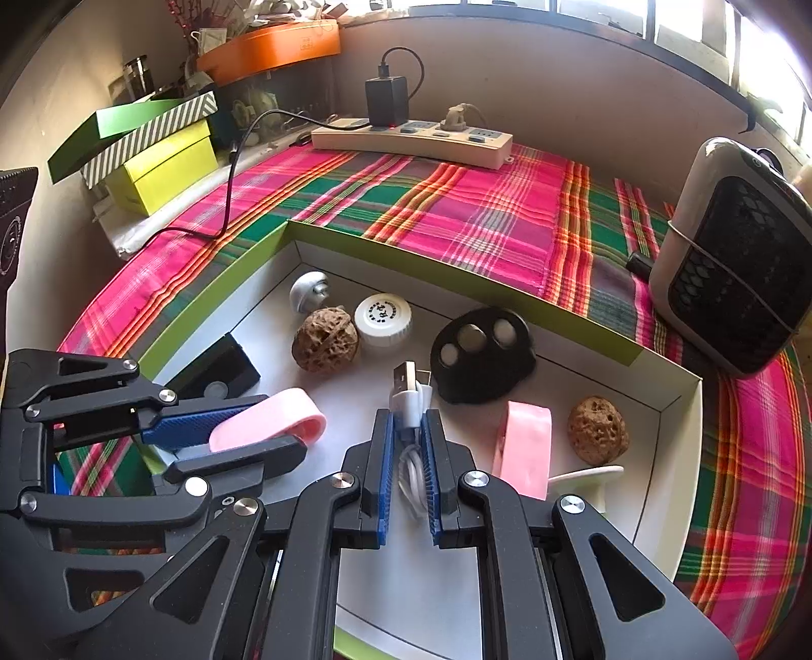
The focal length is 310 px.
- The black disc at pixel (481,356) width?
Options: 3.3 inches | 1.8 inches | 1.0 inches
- 1.8 inches
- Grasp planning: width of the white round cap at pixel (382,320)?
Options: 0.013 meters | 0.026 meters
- 0.026 meters
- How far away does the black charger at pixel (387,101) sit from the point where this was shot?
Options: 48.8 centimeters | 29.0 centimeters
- 29.0 centimeters
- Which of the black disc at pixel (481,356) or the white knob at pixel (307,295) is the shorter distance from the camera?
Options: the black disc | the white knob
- the black disc
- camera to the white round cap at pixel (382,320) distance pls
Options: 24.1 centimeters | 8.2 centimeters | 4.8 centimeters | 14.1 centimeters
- 14.1 centimeters
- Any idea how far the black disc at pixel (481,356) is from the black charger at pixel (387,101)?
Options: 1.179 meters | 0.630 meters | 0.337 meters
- 0.337 meters
